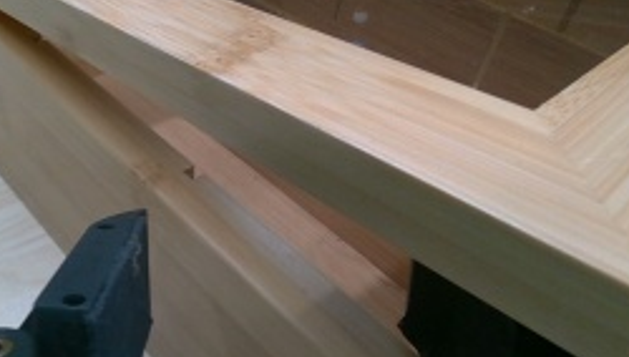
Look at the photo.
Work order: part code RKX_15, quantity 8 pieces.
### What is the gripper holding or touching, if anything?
It isn't clearly gripping anything, though one finger reaches under the edge of the wooden lid and may be touching it.

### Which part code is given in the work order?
RKX_15

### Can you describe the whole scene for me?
A pale wooden box is seen close up, with its framed lid partly open and a gap showing between the lid and the box wall. The lid's frame surrounds a dark panel or window. Black gripper fingers are visible near the bottom of the view, one at the left and one by the edge of the lid.

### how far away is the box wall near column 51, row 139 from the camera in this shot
0.142 metres

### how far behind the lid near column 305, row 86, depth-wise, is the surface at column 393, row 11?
0.160 metres

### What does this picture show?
It shows a close-up of a light wooden box with its lid ajar and black gripper fingers beside it.

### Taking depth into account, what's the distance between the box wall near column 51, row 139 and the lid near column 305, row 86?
0.097 metres

